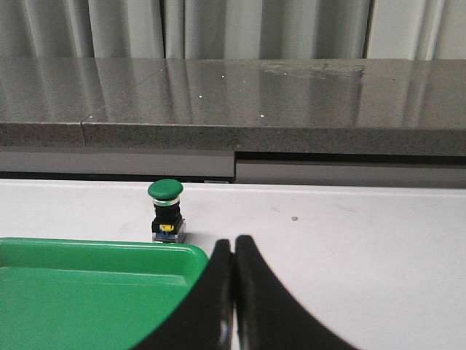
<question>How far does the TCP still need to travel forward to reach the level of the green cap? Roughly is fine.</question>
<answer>26 cm.</answer>
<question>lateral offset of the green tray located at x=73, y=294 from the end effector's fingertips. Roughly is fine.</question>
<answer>16 cm to the left.</answer>
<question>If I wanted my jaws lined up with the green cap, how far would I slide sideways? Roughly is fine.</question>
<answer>7 cm to the left.</answer>
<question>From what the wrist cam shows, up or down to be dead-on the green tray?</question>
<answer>Down.</answer>
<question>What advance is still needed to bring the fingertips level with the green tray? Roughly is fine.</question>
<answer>19 cm.</answer>
